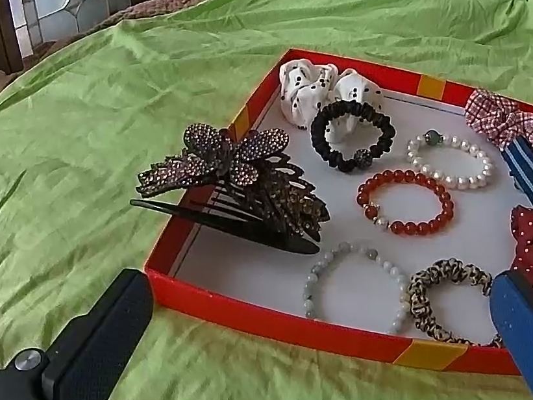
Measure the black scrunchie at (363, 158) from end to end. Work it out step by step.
Real size ≈ 5.0 cm
Endpoints: (328, 105), (373, 159)
Size in the image = √((373 - 328)² + (159 - 105)²) = 70 px
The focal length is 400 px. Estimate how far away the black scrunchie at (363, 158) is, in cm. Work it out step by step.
Depth = focal length · real size / size in the image = 400 · 5.0 / 70 = 28.6 cm
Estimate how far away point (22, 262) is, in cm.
18.4
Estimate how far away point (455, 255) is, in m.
0.223
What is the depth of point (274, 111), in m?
0.326
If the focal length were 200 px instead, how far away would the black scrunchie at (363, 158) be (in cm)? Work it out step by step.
Depth = focal length · real size / size in the image = 200 · 5.0 / 70 = 14.3 cm
